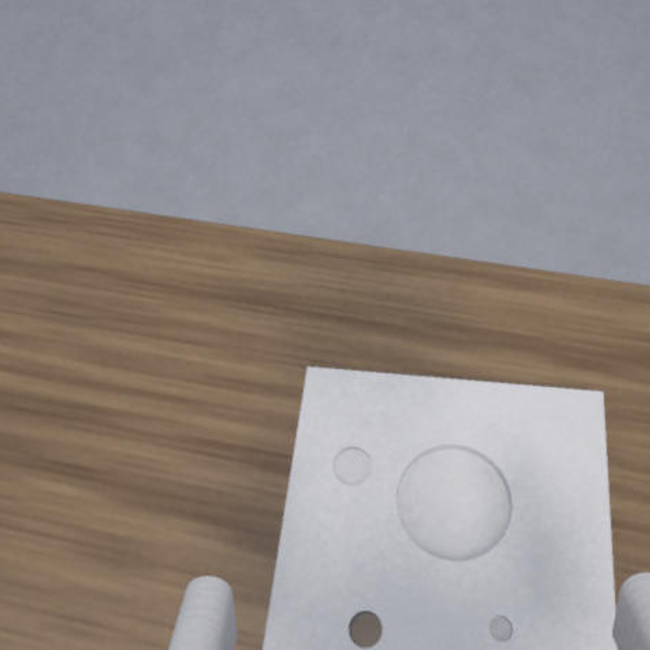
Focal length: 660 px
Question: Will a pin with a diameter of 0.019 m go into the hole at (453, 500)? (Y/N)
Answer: Y

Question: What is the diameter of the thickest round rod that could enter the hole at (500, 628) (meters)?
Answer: About 0.008 m

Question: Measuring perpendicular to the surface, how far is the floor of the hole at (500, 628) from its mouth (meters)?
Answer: About 0.004 m

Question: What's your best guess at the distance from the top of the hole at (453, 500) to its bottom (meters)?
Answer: About 0.007 m

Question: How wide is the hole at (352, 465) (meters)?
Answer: About 0.015 m

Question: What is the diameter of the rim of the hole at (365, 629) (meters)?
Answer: About 0.011 m

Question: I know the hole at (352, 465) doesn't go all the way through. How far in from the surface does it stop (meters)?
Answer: About 0.003 m

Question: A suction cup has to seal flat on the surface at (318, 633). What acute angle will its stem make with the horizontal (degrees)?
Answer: About 90°

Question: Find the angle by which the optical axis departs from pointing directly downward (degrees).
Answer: About 27°

